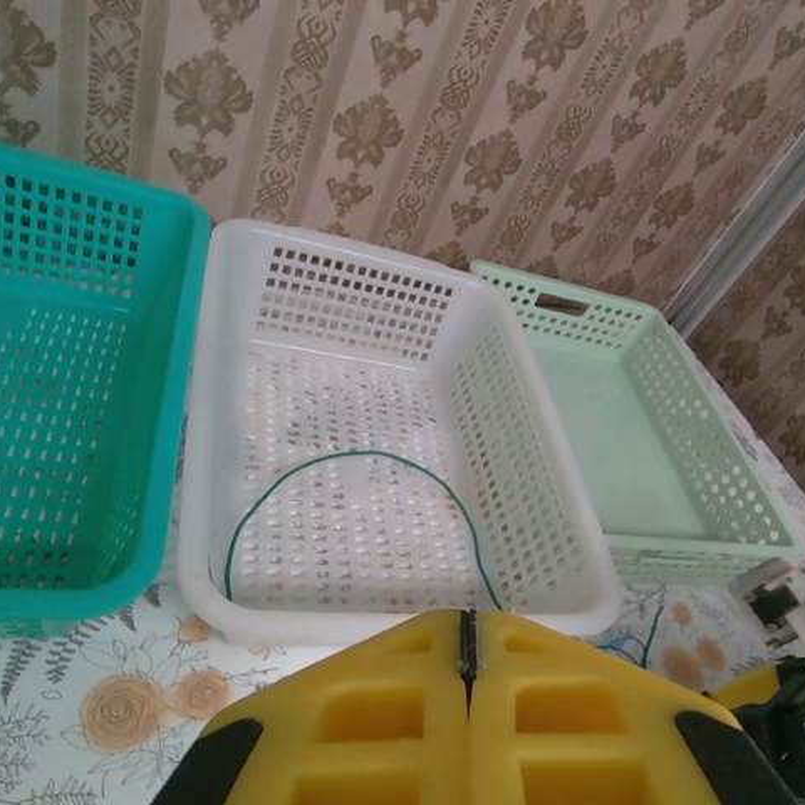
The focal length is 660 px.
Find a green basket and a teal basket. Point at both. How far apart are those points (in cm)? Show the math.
Green basket: at (690, 515), depth: about 66.3 cm
Teal basket: at (59, 269), depth: about 50.6 cm
Difference across the image: about 59.0 cm
Depth difference = 66.3 - 50.6 = 15.7 cm
Total distance = sqrt(difference across the image^2 + depth difference^2) = sqrt(59.0^2 + 15.7^2) = 61.1 cm
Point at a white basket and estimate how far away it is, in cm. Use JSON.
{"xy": [339, 344], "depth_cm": 60.6}
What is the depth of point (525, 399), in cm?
52.9
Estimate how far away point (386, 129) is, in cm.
60.7
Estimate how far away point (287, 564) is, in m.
0.44
